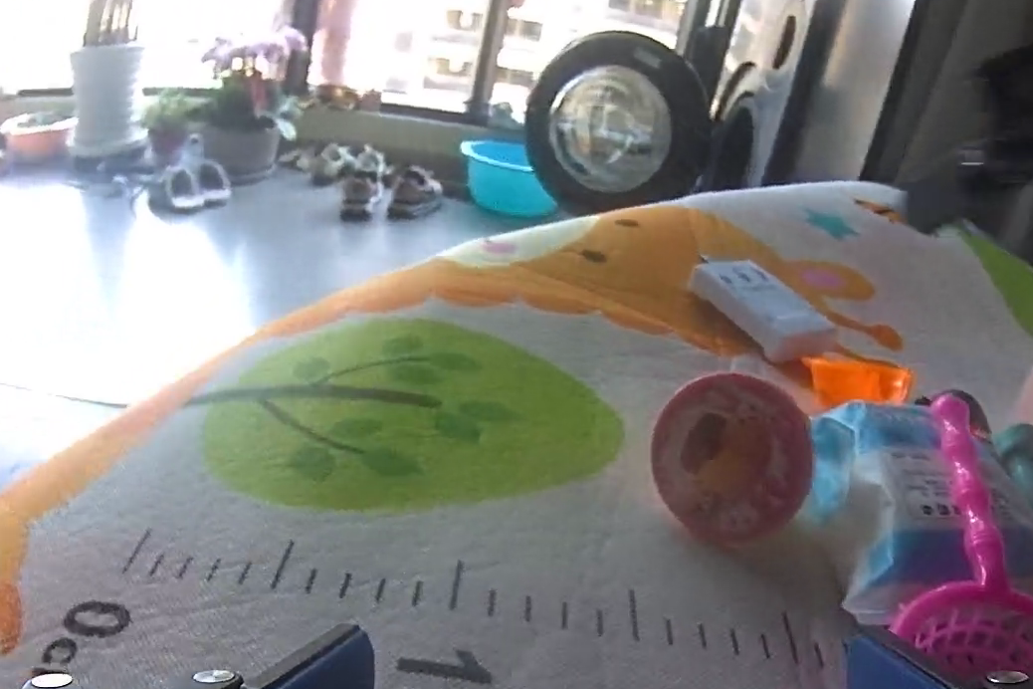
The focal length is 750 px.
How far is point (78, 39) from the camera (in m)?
1.751
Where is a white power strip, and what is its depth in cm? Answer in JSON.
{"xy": [760, 303], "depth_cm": 39.7}
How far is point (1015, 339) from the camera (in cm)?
49.9
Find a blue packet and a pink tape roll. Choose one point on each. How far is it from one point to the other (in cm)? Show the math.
Blue packet: pixel (934, 492), depth ≈ 22.7 cm
Pink tape roll: pixel (730, 457), depth ≈ 23.9 cm
Gap in the image plane ≈ 6.8 cm
Depth gap = 23.9 − 22.7 = 1.2 cm
Straight-line distance = √(gap in the image plane² + depth gap²) = √(6.8² + 1.2²) = 6.9 cm
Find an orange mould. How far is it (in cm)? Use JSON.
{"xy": [860, 377], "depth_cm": 33.5}
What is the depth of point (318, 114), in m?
2.206
